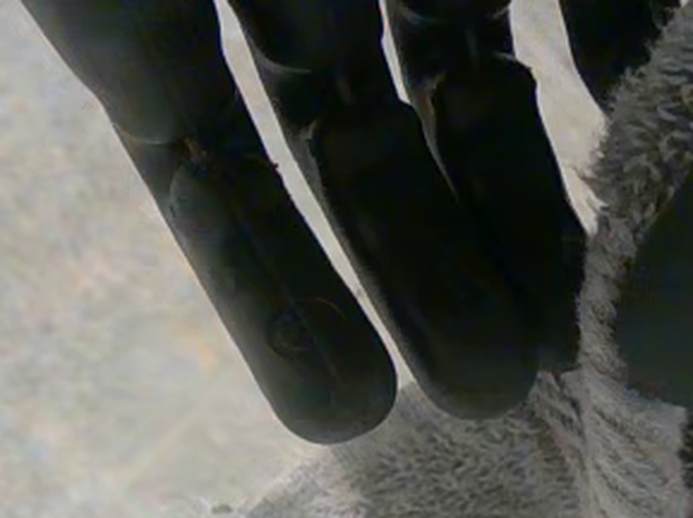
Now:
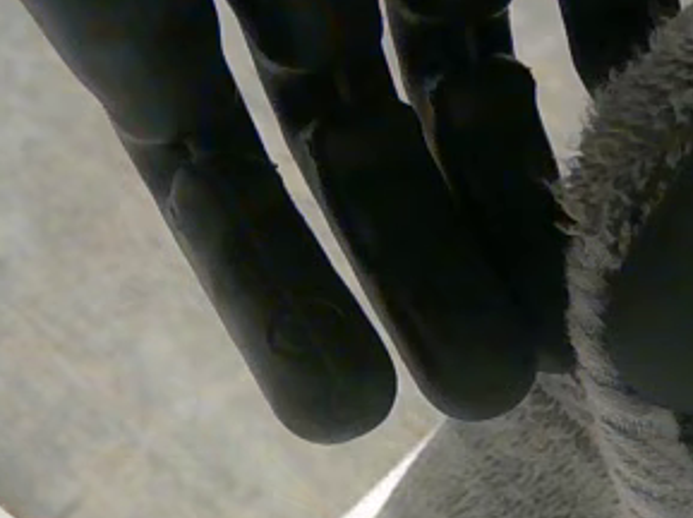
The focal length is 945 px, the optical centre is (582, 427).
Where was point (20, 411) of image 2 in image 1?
out of view
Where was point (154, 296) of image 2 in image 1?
[45, 381]
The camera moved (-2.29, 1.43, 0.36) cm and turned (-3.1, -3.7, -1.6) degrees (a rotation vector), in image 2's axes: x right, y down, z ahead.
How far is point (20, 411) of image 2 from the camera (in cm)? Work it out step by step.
Same point in image 1: out of view, so can't triangulate
Depth by eye ≈ 62.0 cm
